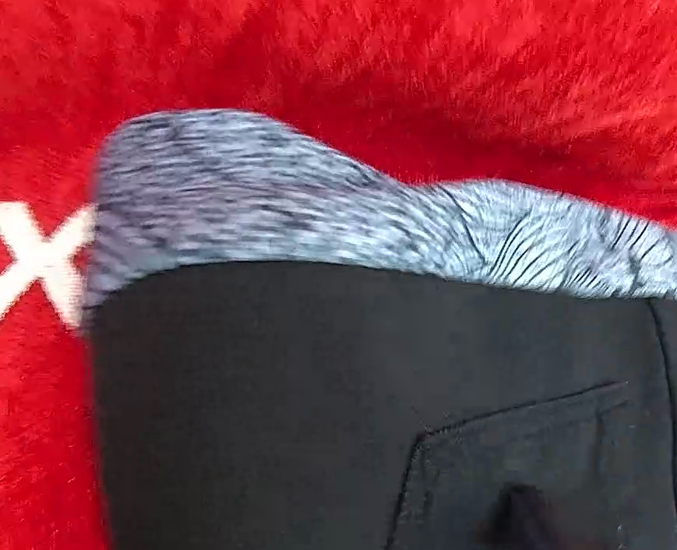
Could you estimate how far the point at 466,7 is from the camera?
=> ~11.1 centimetres.
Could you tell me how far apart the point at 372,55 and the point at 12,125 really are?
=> ~11.6 centimetres.
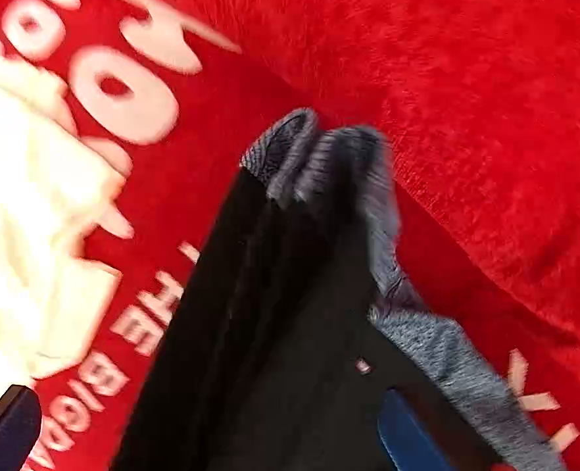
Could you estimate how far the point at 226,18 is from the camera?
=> ~24.6 centimetres.
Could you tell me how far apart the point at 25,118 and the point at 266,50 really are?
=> ~26.5 centimetres.
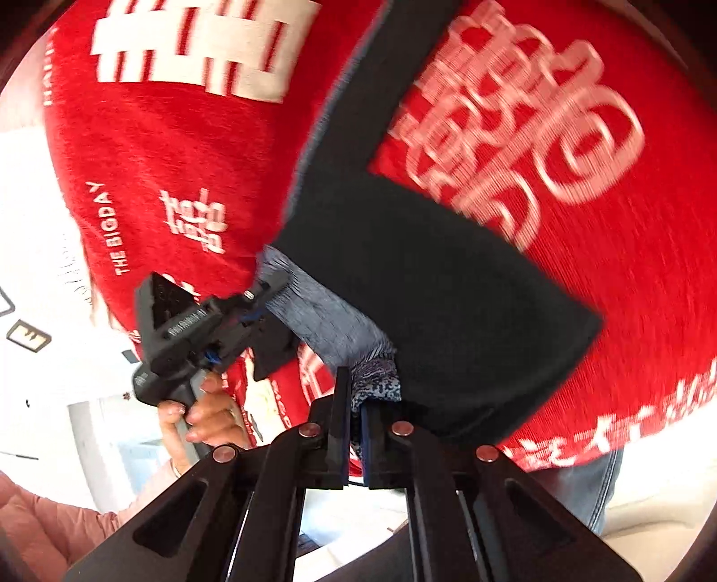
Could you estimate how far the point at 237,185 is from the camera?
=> ~41.1 centimetres.
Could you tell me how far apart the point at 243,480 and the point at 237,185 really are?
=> ~46.4 centimetres.
